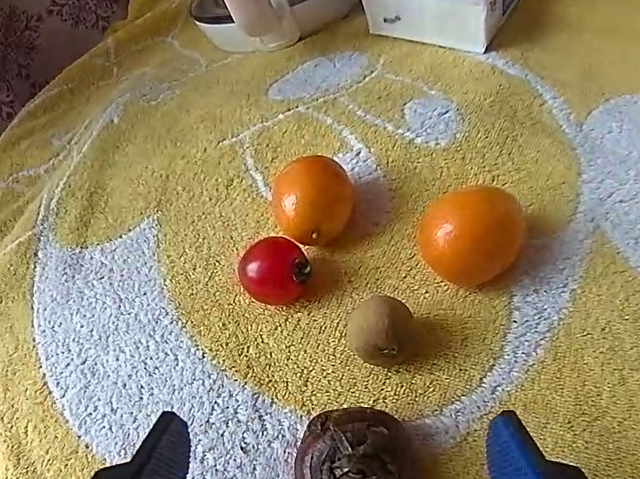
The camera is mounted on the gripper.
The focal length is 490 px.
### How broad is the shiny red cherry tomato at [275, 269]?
29 millimetres.

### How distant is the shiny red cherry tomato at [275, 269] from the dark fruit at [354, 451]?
84 millimetres.

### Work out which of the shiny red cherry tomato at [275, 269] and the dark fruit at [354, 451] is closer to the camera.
The dark fruit.

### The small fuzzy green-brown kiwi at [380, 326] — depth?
169 millimetres.

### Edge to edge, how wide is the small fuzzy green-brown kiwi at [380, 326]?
24 millimetres.

